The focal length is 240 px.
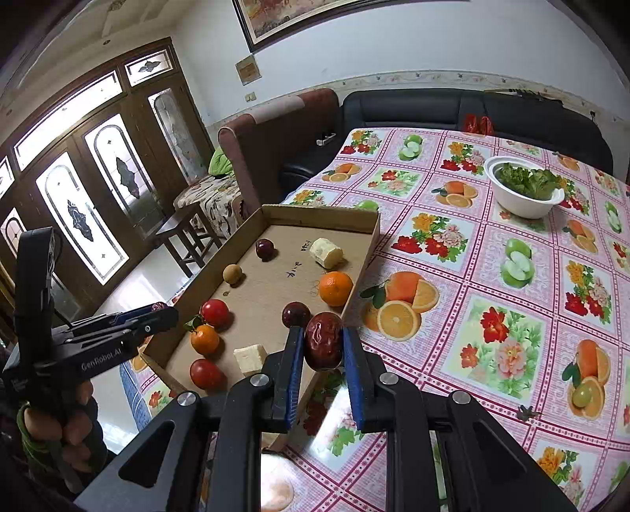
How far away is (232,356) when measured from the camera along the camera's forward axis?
0.243 m

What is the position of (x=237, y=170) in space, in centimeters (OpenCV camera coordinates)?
(-50.3, -60.2, 130.7)

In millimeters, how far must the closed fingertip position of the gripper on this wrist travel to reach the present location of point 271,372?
49

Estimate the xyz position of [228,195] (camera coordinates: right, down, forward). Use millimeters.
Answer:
(-706, -581, 1696)

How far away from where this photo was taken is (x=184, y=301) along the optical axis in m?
0.284

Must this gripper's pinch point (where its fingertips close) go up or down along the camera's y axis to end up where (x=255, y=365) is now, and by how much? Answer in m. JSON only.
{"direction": "down", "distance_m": 0.049}

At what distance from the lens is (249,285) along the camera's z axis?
0.315 metres

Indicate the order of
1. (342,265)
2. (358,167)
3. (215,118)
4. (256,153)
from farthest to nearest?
(215,118) > (256,153) > (358,167) > (342,265)

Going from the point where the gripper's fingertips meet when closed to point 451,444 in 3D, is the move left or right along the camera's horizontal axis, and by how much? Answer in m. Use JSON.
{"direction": "right", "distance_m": 0.037}

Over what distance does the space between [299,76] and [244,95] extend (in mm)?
808

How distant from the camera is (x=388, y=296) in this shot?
258mm

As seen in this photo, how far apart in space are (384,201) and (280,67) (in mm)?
2142

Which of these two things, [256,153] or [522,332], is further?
[256,153]

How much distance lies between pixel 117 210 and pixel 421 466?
3.211 m

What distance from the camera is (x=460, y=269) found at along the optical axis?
0.255m

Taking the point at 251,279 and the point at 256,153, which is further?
the point at 256,153

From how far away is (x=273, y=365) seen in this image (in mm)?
90

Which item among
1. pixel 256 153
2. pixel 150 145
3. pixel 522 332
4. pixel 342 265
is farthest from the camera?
pixel 150 145

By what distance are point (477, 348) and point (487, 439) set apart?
172 mm

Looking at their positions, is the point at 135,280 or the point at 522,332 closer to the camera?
the point at 522,332

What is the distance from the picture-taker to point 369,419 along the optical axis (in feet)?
0.212

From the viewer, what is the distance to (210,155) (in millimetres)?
2852

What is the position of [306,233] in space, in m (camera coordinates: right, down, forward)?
(-0.023, -0.057, 0.369)

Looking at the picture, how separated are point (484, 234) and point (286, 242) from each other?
0.291 metres

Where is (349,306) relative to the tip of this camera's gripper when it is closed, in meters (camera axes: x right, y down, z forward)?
(0.025, -0.003, 0.101)

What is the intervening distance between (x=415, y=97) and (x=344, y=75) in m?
0.652

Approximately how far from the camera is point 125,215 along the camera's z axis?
6.988ft
